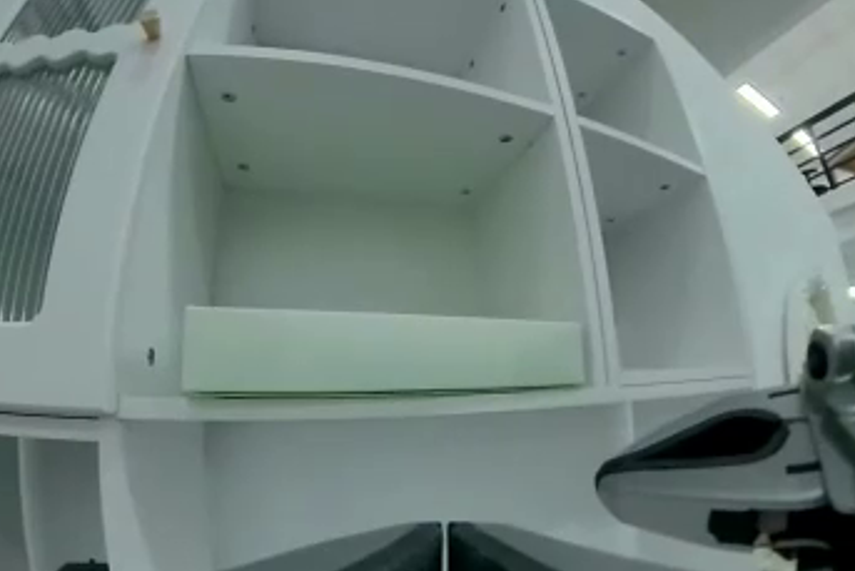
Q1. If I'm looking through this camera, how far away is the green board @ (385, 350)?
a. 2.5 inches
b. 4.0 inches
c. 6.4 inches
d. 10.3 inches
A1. d.

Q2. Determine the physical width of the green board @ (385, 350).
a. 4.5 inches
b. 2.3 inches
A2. b.

